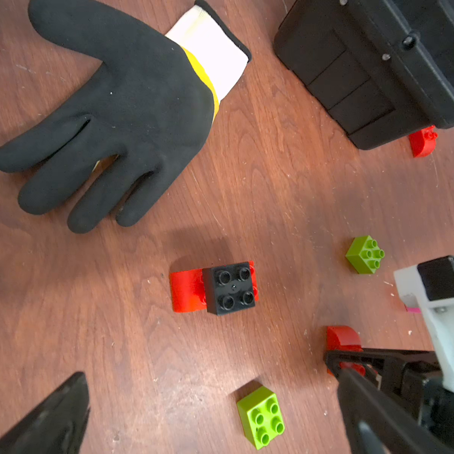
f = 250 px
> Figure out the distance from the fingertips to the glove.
~200 millimeters
